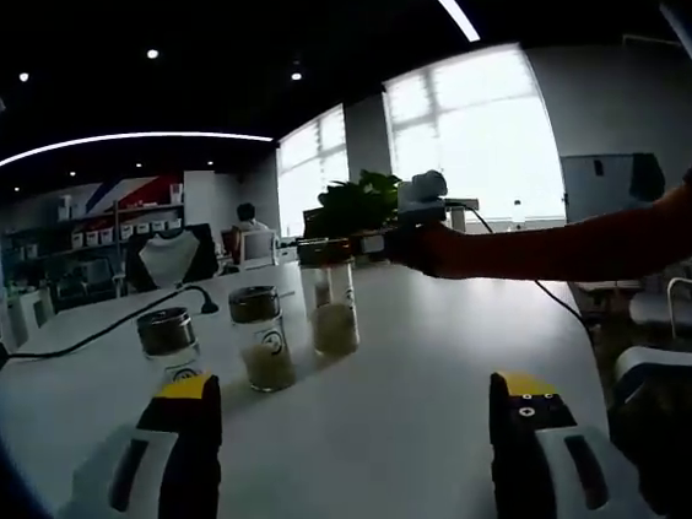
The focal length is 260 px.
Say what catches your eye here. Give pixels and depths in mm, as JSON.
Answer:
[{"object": "bottle", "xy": [330, 298], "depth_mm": 257}, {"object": "jars", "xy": [265, 338], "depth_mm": 196}]

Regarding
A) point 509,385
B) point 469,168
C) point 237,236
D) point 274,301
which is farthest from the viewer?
point 237,236

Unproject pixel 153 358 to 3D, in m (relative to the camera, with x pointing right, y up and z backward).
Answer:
(-0.130, -0.065, -0.128)

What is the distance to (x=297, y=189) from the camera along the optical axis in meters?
3.89

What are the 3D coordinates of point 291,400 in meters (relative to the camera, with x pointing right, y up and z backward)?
(-0.046, -0.114, -0.185)

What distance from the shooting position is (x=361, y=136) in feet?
9.37

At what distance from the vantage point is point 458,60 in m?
1.89

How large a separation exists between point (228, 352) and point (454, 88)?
2.82 metres

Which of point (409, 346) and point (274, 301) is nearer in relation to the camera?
point (274, 301)

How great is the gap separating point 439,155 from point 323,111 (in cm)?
188.7

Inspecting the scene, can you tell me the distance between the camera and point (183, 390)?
0.08 m

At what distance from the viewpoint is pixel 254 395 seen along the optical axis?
7.49 inches

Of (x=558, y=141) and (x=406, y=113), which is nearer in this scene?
(x=558, y=141)

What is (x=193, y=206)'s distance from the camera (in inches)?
169.10

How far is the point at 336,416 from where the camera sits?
0.530ft

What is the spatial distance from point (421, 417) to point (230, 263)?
109.90 inches

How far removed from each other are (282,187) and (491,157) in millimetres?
3269

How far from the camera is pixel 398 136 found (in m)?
2.59
